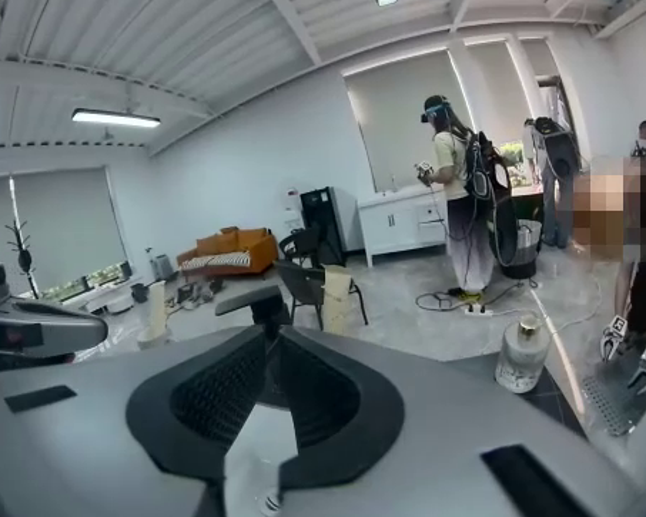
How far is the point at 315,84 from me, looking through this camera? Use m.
~2.417 m
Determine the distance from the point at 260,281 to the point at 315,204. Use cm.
~129.3 cm
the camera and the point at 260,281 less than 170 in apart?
yes
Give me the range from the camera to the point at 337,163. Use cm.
~276.7 cm
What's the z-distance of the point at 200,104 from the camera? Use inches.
~93.0 in
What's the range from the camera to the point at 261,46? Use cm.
~166.6 cm
